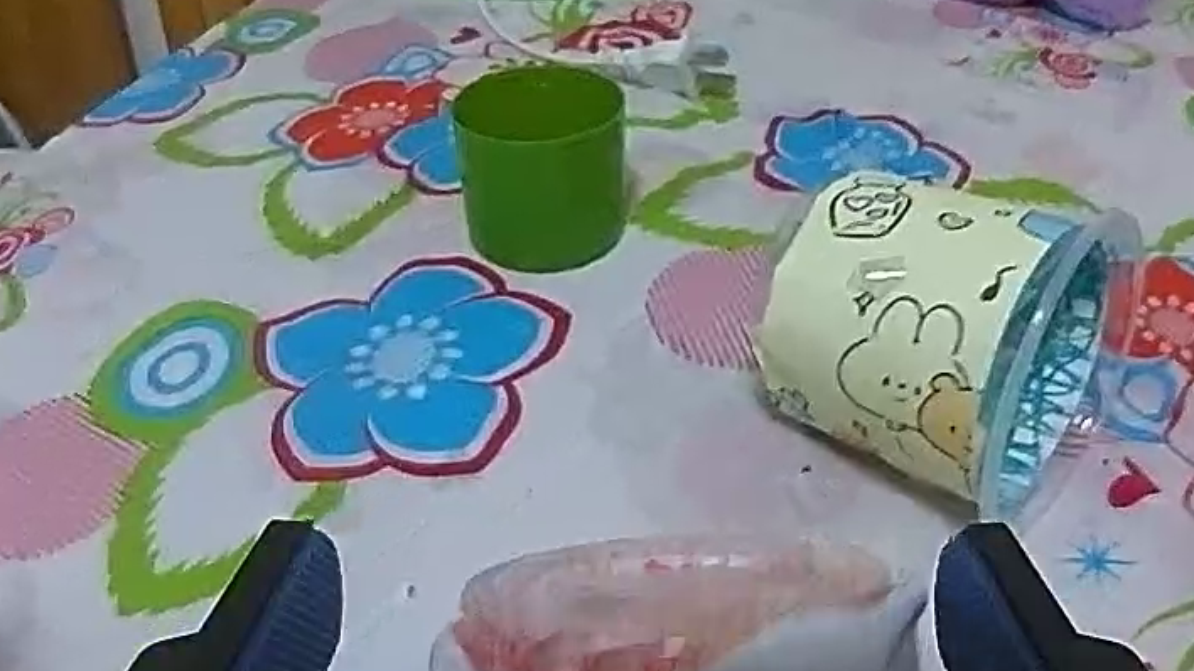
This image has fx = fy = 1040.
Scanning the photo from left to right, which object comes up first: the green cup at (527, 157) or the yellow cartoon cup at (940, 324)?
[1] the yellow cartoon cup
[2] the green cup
2
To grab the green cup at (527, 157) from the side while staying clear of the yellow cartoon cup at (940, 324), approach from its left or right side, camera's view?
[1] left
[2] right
1
